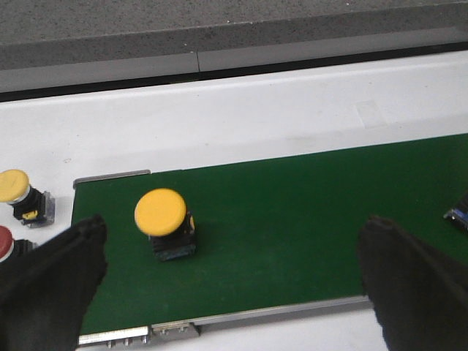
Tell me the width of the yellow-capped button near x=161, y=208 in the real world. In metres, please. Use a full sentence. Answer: The width of the yellow-capped button near x=161, y=208 is 0.040 metres.
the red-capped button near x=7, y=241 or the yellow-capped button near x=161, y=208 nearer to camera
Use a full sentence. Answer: Of the red-capped button near x=7, y=241 and the yellow-capped button near x=161, y=208, the one in front from the camera's view is the yellow-capped button.
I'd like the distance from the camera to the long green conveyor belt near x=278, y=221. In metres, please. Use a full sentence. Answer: The depth of the long green conveyor belt near x=278, y=221 is 0.337 metres.
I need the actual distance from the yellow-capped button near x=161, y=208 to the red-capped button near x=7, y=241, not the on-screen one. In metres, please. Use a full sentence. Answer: From the yellow-capped button near x=161, y=208 to the red-capped button near x=7, y=241 it is 0.159 metres.
